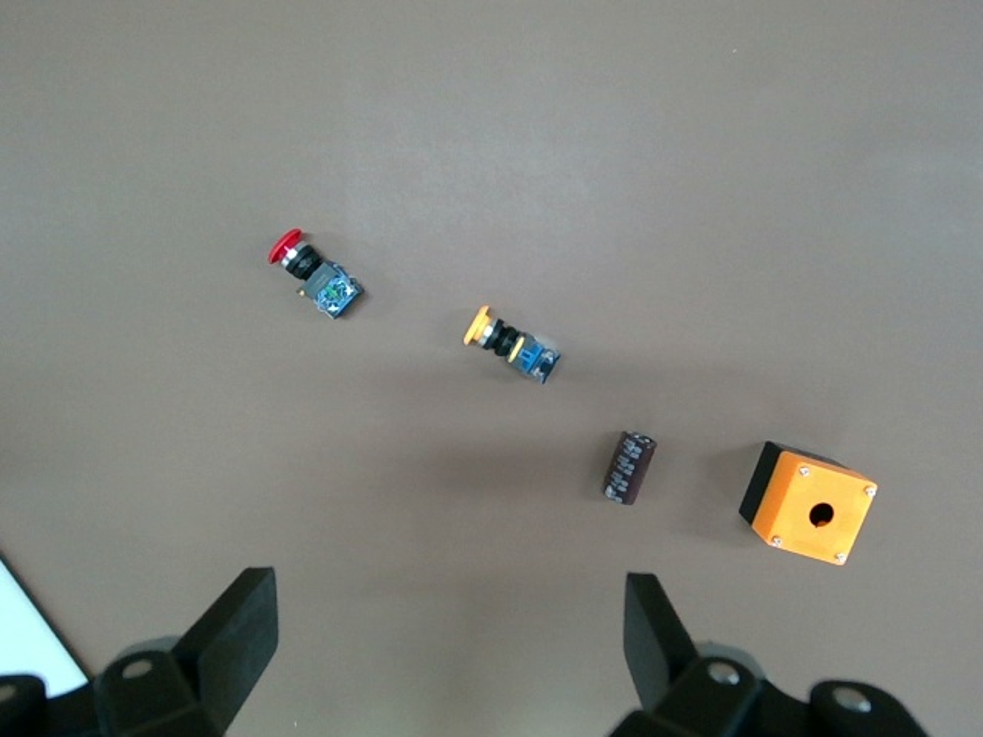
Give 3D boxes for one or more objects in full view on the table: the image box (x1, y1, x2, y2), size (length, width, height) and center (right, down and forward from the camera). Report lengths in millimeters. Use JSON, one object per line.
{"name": "yellow push button switch", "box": [740, 442, 877, 565], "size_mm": [83, 78, 63], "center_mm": [275, 113, 523]}
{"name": "black cylindrical capacitor", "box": [604, 431, 657, 505], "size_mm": [63, 29, 28], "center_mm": [123, 88, 539]}

